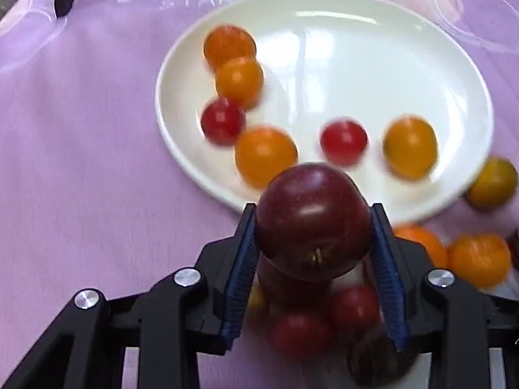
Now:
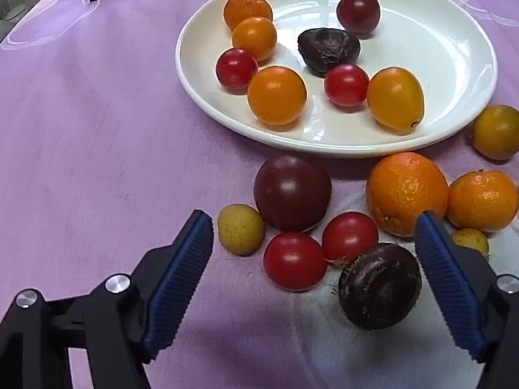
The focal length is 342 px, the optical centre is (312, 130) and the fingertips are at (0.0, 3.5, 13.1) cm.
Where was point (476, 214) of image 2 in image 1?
[474, 279]
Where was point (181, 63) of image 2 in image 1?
[161, 107]
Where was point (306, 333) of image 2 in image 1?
out of view
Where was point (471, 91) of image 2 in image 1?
[468, 140]
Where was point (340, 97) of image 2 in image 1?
[336, 156]
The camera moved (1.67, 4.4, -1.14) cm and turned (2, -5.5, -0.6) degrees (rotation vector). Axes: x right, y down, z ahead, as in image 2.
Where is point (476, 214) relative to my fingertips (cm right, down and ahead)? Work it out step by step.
In image 1: (474, 279)
Lens distortion: too large to triangulate
Depth ~ 16.0 cm
Right of the camera ~ 8.5 cm
Down from the camera ~ 4.4 cm
Offset = (right, down, depth) - fingertips = (8.5, 4.4, 16.0) - (0.0, 3.5, 13.1) = (8.5, 0.9, 2.9) cm
If I closed now, would that point be between the fingertips? no
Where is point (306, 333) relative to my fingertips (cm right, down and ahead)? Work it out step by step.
In image 1: out of view, so can't triangulate
Depth ~ 14.4 cm
Right of the camera ~ -0.3 cm
Down from the camera ~ 9.8 cm
Offset = (right, down, depth) - fingertips = (-0.3, 9.8, 14.4) - (0.0, 3.5, 13.1) = (-0.3, 6.3, 1.3) cm
If I closed now, would that point be between the fingertips? no
